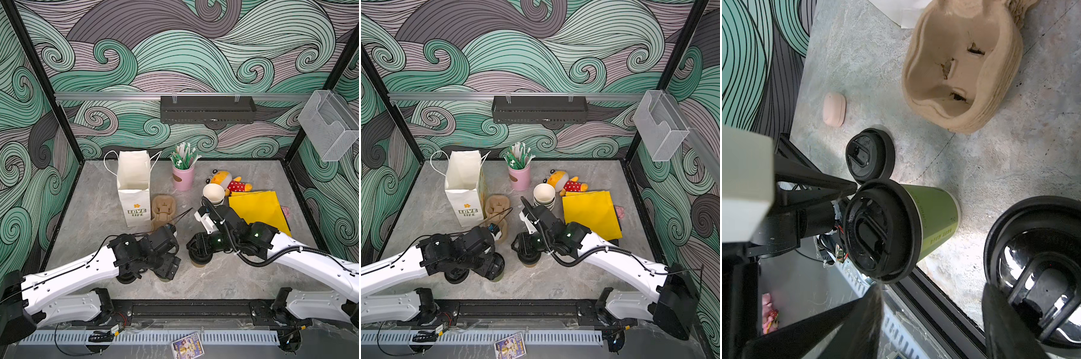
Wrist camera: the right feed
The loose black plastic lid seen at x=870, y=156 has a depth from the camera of 13.0 in.
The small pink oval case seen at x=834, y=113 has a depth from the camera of 15.5 in.
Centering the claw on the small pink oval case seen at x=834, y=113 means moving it 6.8 in to the left and 0.1 in up.
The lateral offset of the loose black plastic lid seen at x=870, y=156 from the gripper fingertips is 3.5 in to the left.
